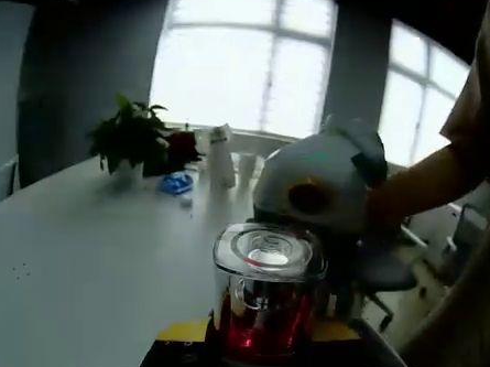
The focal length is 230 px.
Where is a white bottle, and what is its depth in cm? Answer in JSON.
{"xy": [221, 172], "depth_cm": 87.5}
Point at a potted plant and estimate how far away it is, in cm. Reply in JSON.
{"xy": [129, 142], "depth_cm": 79.2}
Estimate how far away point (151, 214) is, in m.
0.696
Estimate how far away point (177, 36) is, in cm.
171.8
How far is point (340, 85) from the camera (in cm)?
186.0
